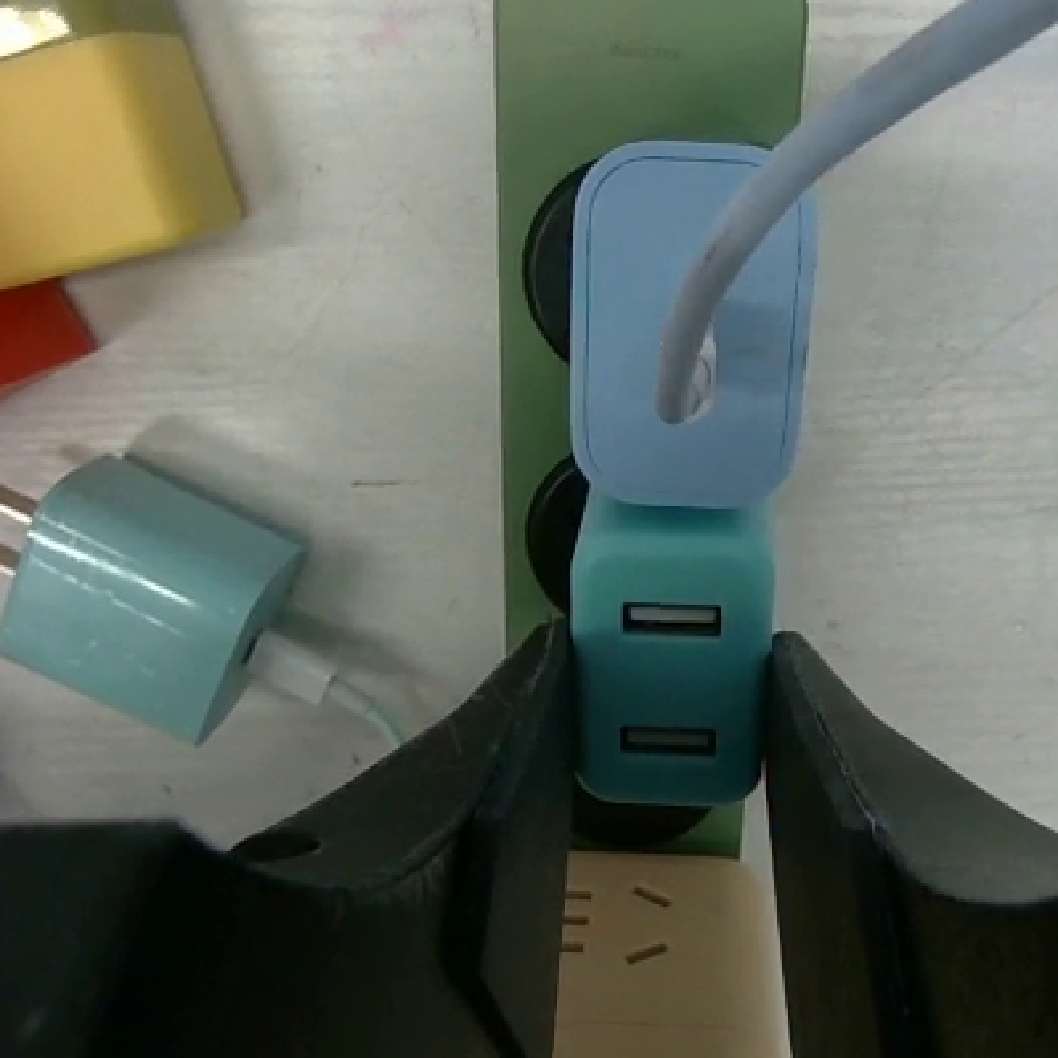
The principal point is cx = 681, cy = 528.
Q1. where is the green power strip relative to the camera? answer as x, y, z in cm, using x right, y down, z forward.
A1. -0.6, -6.9, 14.4

